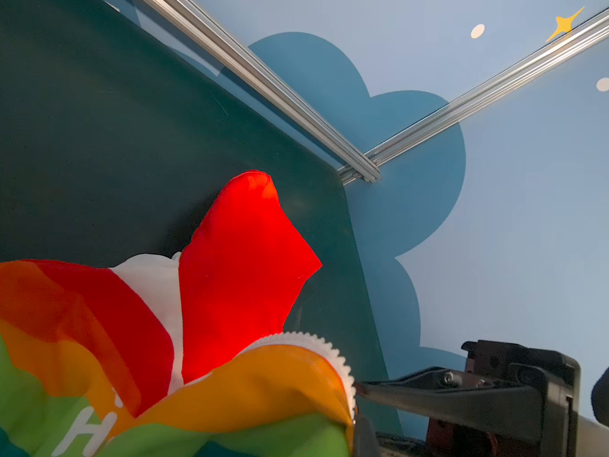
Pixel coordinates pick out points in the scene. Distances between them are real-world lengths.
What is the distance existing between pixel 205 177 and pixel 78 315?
0.774 ft

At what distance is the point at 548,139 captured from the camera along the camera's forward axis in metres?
0.55

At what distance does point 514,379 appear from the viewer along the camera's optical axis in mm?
141

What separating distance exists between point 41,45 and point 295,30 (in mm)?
300

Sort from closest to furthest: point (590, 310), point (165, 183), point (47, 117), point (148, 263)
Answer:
1. point (148, 263)
2. point (47, 117)
3. point (165, 183)
4. point (590, 310)

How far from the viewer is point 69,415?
0.21 meters

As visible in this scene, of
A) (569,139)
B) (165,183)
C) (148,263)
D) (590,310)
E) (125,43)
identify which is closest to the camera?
(148,263)

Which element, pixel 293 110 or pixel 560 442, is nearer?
pixel 560 442

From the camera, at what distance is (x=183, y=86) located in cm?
47.4

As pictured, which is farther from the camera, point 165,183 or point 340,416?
point 165,183

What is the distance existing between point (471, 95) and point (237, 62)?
477 millimetres

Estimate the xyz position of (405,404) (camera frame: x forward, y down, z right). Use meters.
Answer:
(0.134, 0.078, 0.048)

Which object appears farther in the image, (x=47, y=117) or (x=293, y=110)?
(x=293, y=110)

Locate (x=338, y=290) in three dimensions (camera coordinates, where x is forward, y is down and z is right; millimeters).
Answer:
(601, 118, 70)

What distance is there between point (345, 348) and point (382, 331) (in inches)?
7.08

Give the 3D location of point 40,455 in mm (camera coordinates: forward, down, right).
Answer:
(193, 125, -154)

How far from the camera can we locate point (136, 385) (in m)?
0.24

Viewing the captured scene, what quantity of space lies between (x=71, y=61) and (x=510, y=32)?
0.64m

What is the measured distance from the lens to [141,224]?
0.35 metres

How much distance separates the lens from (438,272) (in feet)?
2.09

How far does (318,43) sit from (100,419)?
51.8 cm

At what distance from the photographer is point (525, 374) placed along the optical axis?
0.448ft

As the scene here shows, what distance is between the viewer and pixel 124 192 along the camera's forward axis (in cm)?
34.9
